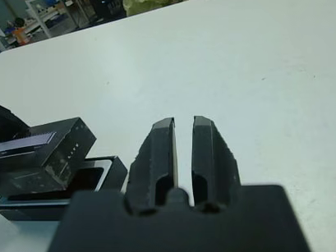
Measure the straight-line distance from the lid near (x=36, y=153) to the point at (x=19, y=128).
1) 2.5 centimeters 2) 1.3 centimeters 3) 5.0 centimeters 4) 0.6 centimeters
3) 5.0 centimeters
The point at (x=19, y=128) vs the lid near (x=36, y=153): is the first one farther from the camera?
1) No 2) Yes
2) Yes
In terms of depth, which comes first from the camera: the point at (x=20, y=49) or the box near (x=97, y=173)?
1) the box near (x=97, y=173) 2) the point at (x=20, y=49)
1) the box near (x=97, y=173)
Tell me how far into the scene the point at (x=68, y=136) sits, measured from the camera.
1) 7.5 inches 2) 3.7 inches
1) 7.5 inches
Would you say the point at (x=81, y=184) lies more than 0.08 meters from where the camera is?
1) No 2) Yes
2) Yes
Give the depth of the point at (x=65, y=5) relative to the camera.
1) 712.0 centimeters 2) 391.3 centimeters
2) 391.3 centimeters
